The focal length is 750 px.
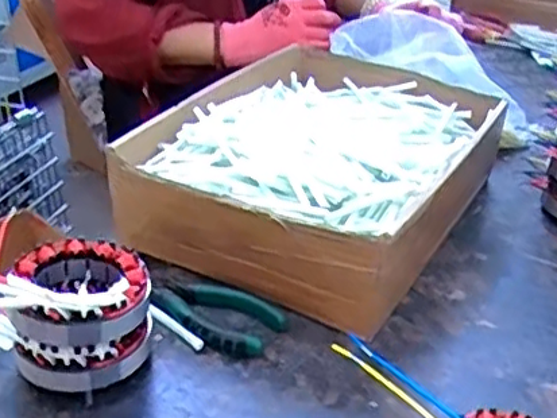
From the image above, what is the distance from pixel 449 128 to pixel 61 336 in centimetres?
41.5

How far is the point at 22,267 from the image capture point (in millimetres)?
485

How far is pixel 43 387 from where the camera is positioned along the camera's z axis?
1.566 feet

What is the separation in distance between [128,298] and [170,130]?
0.649 feet

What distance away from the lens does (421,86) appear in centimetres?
76.6

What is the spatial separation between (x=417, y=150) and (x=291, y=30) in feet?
1.26

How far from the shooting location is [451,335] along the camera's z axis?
554 mm

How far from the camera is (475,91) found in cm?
72.9

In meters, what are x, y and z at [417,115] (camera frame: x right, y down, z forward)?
(0.134, -0.090, 0.722)

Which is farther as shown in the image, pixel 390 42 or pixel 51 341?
pixel 390 42

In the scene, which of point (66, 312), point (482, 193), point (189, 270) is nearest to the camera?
point (66, 312)

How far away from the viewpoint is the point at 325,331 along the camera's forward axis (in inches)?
21.41

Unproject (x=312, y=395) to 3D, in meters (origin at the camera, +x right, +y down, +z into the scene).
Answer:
(0.022, 0.123, 0.495)

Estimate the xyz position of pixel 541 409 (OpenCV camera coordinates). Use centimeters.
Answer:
(17.4, 13.3, 49.3)

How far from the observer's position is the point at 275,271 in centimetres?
56.4

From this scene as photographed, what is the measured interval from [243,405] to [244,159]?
0.20 metres

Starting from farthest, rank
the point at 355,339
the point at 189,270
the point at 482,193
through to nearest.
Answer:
1. the point at 482,193
2. the point at 189,270
3. the point at 355,339

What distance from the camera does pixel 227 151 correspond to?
0.60 m

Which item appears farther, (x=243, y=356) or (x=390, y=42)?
(x=390, y=42)

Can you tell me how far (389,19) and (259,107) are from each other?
0.18m

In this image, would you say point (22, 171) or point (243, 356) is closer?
point (243, 356)

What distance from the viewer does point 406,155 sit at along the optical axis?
0.63 meters

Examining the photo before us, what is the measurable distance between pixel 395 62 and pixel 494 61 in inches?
12.65
